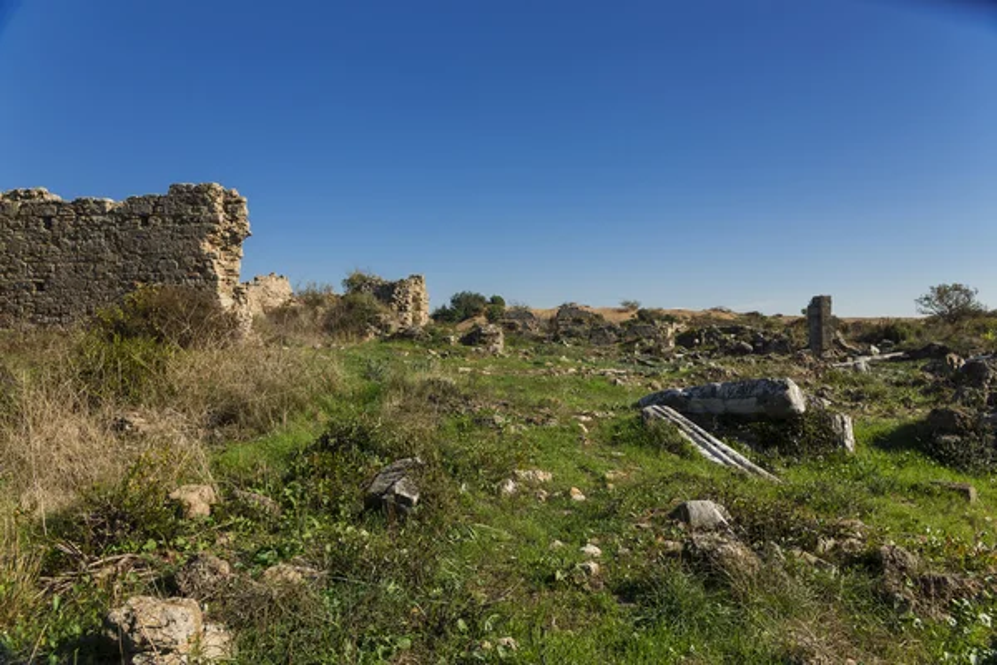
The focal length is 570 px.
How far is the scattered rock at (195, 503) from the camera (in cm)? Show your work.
Edges: (169, 499), (217, 499)
Actual size ~ 33.3 cm
Size in the image = 217 - 169 = 48 px
Depth = focal length * actual size / size in the image = 570 * 33.3 / 48 = 395.4 cm
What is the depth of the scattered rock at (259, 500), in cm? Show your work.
Edges: (232, 492), (279, 511)
Actual size ~ 36.9 cm
Size in the image = sqrt((279 - 232)**2 + (511 - 492)**2) = 51 px
Depth = focal length * actual size / size in the image = 570 * 36.9 / 51 = 412.4 cm
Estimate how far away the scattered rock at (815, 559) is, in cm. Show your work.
Edges: (789, 550), (837, 570)
Actual size ~ 36.0 cm
Size in the image = sqrt((837 - 789)**2 + (570 - 550)**2) = 52 px
Depth = focal length * actual size / size in the image = 570 * 36.0 / 52 = 394.6 cm
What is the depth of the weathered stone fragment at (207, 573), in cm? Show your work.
Edges: (183, 595), (221, 558)
Actual size ~ 27.3 cm
Size in the image = sqrt((221 - 183)**2 + (595 - 558)**2) = 53 px
Depth = focal length * actual size / size in the image = 570 * 27.3 / 53 = 293.6 cm
